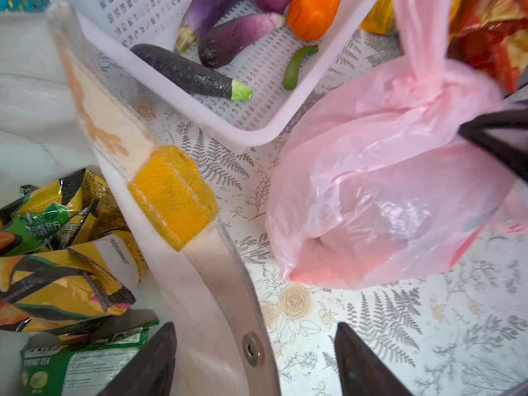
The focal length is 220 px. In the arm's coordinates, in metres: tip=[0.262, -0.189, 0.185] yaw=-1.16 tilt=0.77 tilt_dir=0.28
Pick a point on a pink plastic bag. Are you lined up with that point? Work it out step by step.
Pink plastic bag: at (387, 193)
Spot straight below the gripper: (254, 335)
Error right in the image ≈ 0.102 m
Error up in the image ≈ 0.078 m
Image right, in the arm's axes = (cos(yaw), sin(yaw)) = (cos(-1.16), sin(-1.16)) = (0.399, -0.917)
Image up, in the arm's axes = (-sin(yaw), cos(yaw)) = (0.917, 0.399)
Move = error right * image right + error up * image up = 0.102 * (0.399, -0.917) + 0.078 * (0.917, 0.399) = (0.112, -0.062) m
New position = tip + move = (0.262, -0.189) + (0.112, -0.062) = (0.374, -0.251) m
Distance to move = sqrt(0.112^2 + (-0.062)^2) = 0.128 m
Lined up (within 0.02 m)? 0.128 >= 0.02, so no
